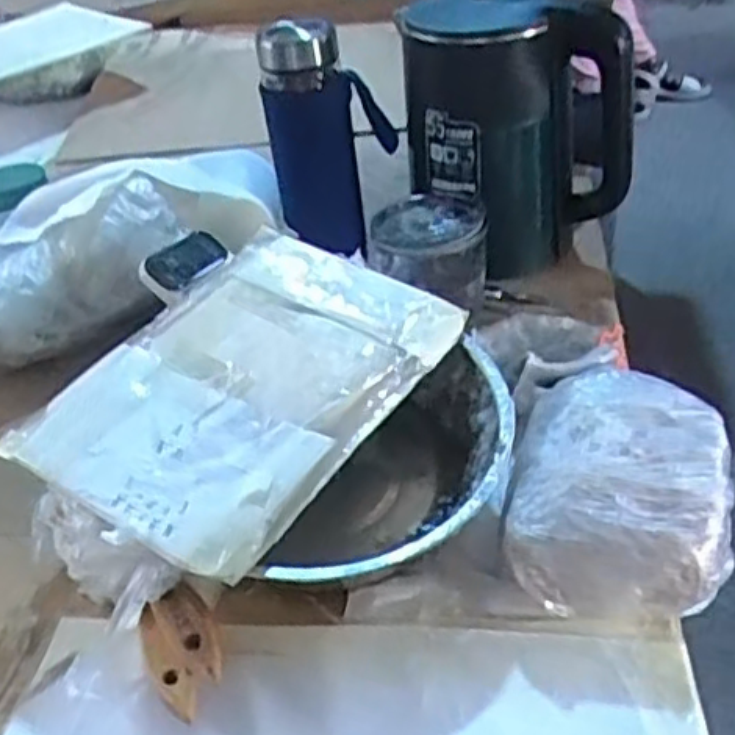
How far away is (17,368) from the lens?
72.8 centimetres

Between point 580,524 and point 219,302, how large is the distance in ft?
0.937

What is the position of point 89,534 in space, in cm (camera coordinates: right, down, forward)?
(-15.6, 9.4, 50.1)

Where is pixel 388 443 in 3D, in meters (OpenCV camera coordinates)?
(0.014, 0.050, 0.589)

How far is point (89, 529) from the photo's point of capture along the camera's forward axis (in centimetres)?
50.0

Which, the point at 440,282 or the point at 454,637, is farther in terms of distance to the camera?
the point at 440,282

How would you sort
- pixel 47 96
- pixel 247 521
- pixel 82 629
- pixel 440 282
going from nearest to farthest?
pixel 247 521
pixel 82 629
pixel 440 282
pixel 47 96

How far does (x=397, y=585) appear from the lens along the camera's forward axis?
1.709 feet

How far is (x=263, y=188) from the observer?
0.833m

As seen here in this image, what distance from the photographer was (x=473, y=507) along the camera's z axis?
18.91 inches

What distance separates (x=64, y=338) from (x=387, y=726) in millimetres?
434

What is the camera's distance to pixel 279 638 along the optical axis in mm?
506

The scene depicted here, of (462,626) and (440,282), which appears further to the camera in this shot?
(440,282)

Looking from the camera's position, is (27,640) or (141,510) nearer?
(141,510)

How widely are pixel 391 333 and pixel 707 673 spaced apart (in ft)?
2.615

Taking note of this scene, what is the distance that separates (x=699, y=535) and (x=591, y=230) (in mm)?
328

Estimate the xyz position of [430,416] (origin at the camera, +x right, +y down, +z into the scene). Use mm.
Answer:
(44, 34, 612)

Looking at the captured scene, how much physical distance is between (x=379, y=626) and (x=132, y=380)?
0.210 m

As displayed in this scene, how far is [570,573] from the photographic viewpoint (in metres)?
0.471

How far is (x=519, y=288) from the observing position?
0.757 metres

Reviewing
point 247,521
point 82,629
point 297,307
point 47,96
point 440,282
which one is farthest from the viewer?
point 47,96

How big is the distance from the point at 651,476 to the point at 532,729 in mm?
147

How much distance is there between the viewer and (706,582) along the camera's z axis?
46.1 cm
